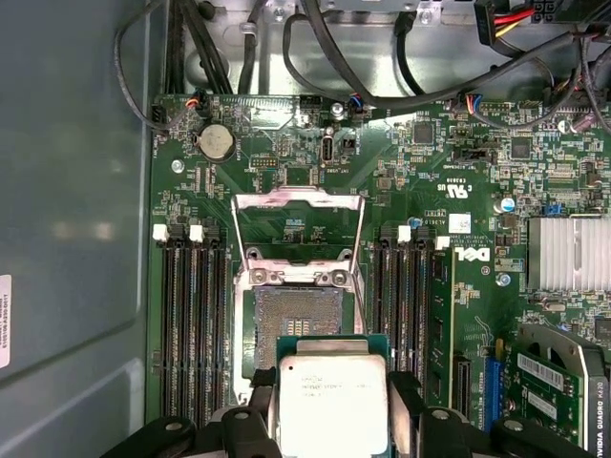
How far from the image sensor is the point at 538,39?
0.773ft

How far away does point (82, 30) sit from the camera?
158mm

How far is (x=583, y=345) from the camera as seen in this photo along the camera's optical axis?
0.515 ft

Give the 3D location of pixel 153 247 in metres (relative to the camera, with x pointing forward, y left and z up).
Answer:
(0.223, 0.090, -0.008)

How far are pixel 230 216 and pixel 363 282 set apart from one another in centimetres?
8.8

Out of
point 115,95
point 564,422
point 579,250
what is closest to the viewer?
point 564,422

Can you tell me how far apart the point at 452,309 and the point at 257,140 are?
0.471ft

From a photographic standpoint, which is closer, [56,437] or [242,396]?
[56,437]

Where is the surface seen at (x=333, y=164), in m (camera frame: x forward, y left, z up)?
(0.224, -0.017, 0.041)

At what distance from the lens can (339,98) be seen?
0.21 m

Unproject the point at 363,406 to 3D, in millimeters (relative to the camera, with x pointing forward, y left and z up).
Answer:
(133, -20, -61)

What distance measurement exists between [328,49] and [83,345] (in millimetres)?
172

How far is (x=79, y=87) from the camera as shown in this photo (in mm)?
157

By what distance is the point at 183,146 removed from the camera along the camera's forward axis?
226mm

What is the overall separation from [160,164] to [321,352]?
0.15 m

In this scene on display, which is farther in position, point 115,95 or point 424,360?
point 424,360

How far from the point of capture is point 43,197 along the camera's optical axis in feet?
0.45

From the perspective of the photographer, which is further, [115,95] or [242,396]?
[242,396]

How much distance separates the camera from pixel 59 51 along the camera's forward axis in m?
0.14

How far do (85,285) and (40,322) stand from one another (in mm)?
29

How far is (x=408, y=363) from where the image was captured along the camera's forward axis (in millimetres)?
220

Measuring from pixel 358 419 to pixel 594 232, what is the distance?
17.9 centimetres

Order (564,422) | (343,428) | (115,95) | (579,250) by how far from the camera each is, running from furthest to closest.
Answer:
(579,250) → (115,95) → (564,422) → (343,428)
